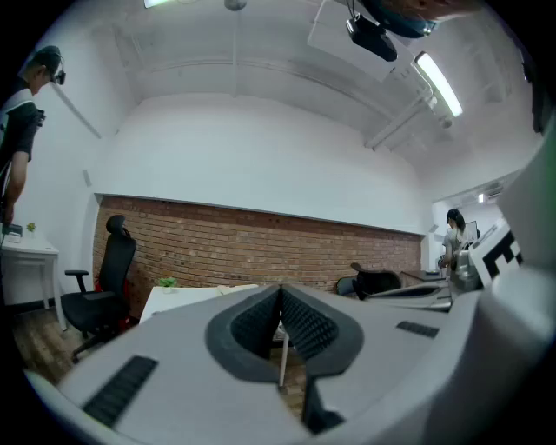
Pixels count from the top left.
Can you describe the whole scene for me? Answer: A wide-angle view looks past dark gripper fingers into a tall white room with a strip of brick along the back wall. There are white tables and a black office chair, with one person standing at the left and another further off at the right. Bright lights hang from the white ceiling.
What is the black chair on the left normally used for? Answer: It is used for sitting on, usually while working at a desk.
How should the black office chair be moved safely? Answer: Push it slowly by its backrest, keeping it upright and clear of people and tables.
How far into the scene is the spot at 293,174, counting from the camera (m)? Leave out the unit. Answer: 1.32
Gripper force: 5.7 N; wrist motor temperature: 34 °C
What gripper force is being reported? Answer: 5.7 N
